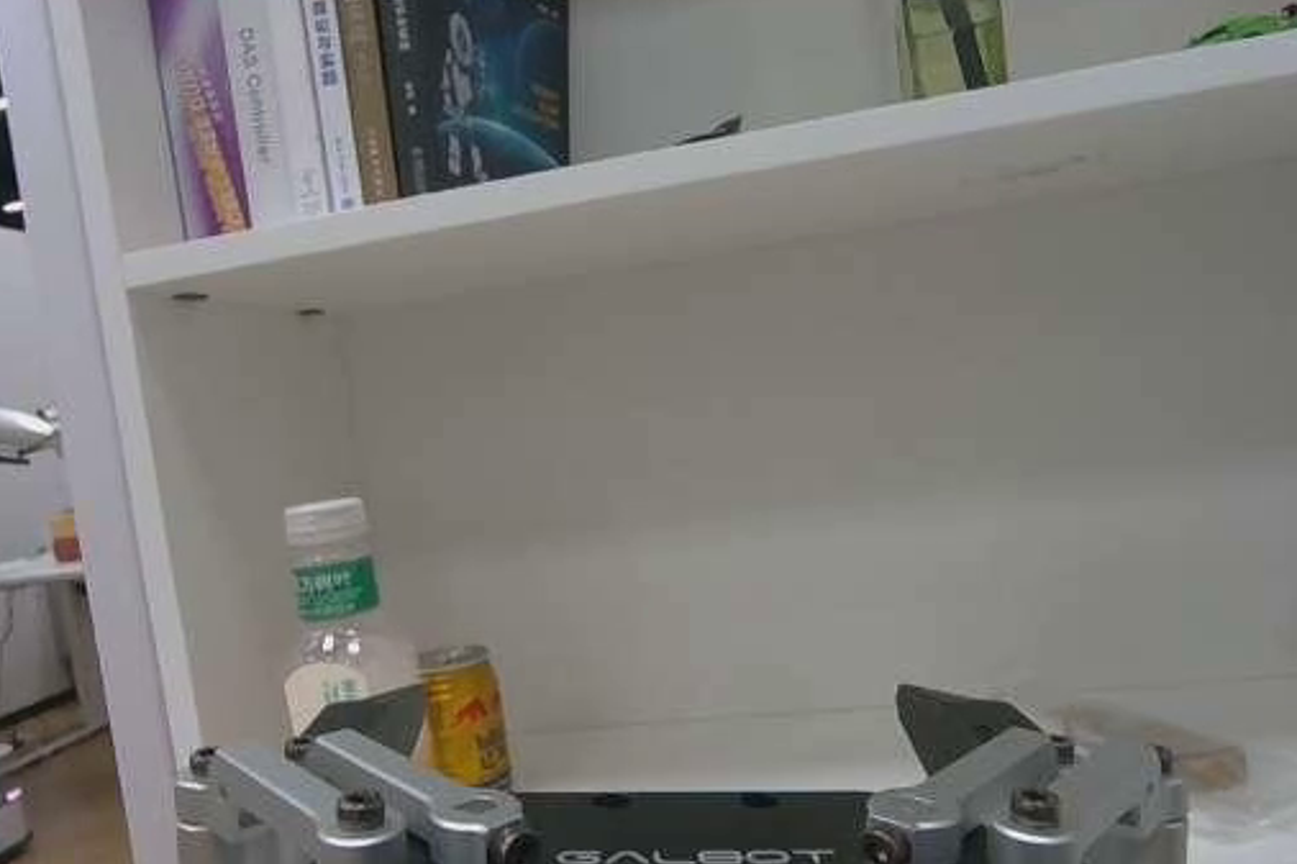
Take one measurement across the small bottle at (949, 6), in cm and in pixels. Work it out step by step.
Real size ≈ 4.9 cm
Edge pixels: (900, 9), (1000, 4)
Apparent size = sqrt((1000 - 900)^2 + (9 - 4)^2) = 100 px
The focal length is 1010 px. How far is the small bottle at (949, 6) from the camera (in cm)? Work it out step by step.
Depth = focal length * real size / apparent size = 1010 * 4.9 / 100 = 49.5 cm
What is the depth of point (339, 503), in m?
0.505
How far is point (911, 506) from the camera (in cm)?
67.9
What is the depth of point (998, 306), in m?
0.656
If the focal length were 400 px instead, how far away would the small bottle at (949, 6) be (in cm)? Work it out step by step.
Depth = focal length * real size / apparent size = 400 * 4.9 / 100 = 19.6 cm
